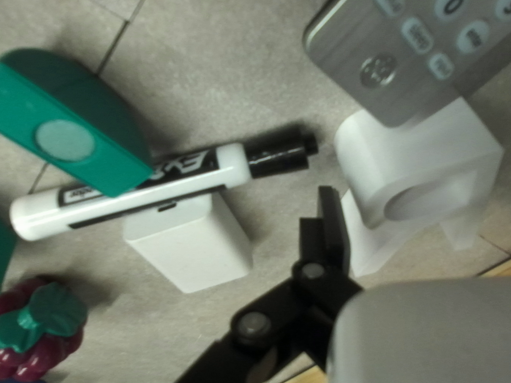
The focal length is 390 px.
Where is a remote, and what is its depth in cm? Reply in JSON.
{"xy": [385, 69], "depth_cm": 11.4}
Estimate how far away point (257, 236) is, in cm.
21.3
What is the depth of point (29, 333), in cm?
17.9
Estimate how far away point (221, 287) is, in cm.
24.8
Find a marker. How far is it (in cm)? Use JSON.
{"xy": [235, 165], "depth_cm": 15.0}
